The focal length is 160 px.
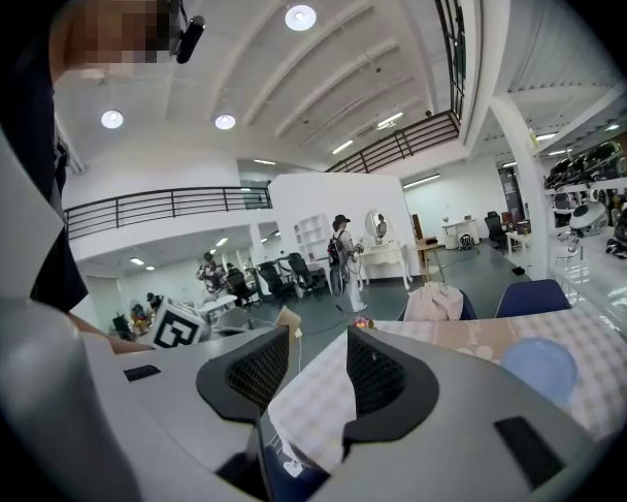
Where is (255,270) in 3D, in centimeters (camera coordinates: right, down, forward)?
(-152.4, 50.0, 389.7)

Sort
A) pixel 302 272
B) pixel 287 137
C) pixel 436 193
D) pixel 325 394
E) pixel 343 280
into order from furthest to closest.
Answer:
pixel 287 137, pixel 436 193, pixel 302 272, pixel 343 280, pixel 325 394

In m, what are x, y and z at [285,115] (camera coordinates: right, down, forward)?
(-1.031, -4.927, 4.524)

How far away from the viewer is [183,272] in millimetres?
4729

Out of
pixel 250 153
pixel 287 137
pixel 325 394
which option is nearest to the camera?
pixel 325 394

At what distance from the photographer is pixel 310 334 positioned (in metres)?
2.034

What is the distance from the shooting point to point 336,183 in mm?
3357

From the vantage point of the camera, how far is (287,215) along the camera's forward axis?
448.0 cm

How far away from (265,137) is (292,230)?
3.969 m

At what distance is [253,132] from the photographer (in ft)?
15.424

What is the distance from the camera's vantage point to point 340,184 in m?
3.301

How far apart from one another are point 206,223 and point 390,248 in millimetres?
4395

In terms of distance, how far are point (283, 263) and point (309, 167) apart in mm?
4619

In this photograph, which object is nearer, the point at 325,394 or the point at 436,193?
the point at 325,394

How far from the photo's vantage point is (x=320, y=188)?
363.0 cm

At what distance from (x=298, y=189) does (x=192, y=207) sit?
2910mm

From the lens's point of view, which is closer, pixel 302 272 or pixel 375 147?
pixel 302 272

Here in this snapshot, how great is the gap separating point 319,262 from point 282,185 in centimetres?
257.2

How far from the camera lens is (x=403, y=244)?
2677 millimetres

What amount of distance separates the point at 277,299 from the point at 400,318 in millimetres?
3335

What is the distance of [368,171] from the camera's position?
13.937 ft

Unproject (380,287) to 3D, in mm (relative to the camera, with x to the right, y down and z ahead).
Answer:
(1359, 749, 2984)
